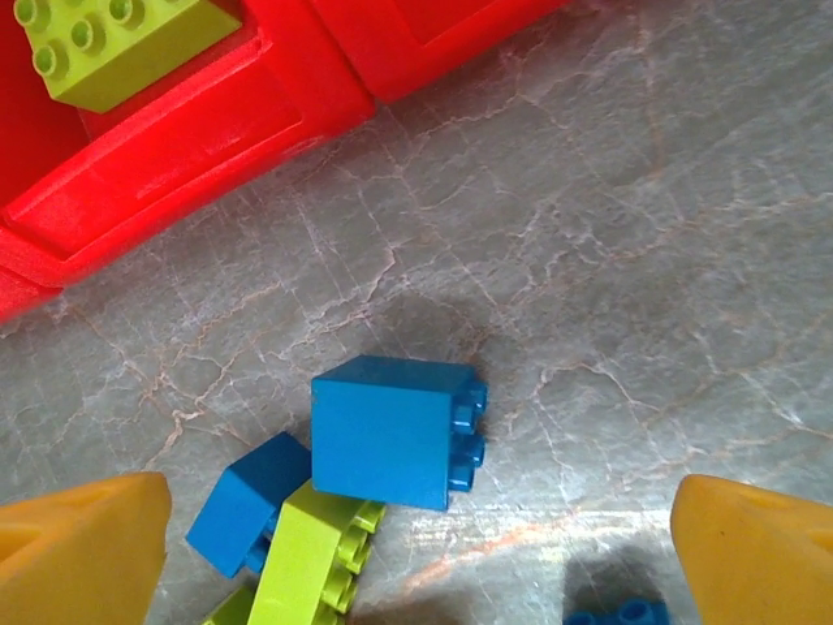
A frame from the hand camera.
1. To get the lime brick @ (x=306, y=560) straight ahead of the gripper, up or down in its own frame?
Down.
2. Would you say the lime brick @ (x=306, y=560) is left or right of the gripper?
Left.
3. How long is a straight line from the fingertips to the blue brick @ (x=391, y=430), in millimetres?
38 mm.
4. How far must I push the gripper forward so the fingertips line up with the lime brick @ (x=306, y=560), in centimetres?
2.9 cm.
